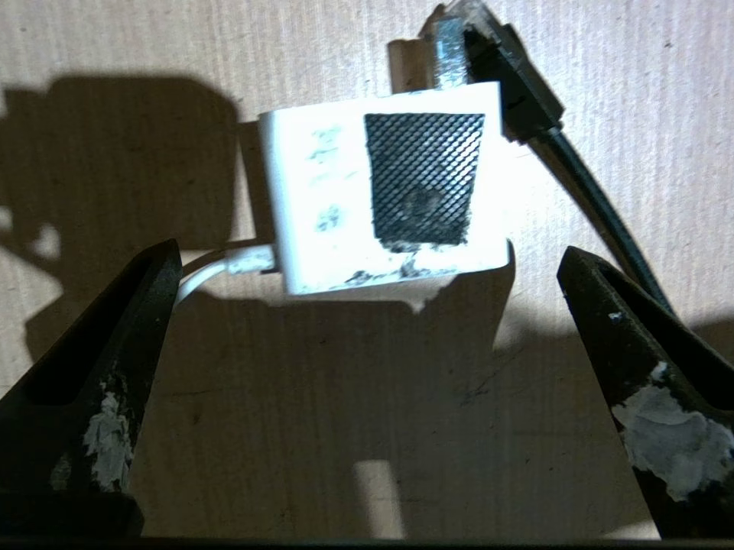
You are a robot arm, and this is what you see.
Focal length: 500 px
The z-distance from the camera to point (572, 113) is 154mm.
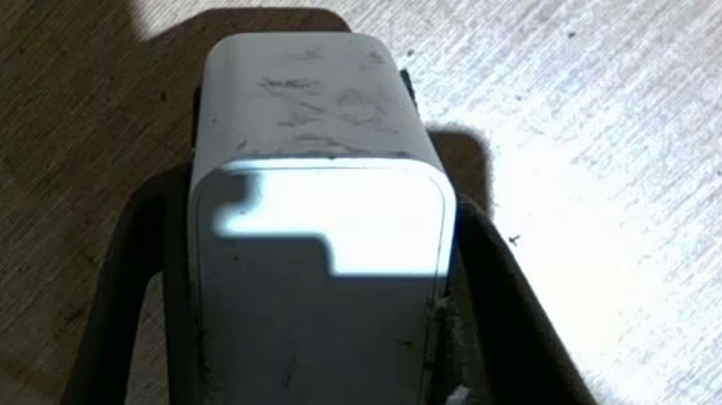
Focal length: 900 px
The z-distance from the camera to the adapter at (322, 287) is 108mm.
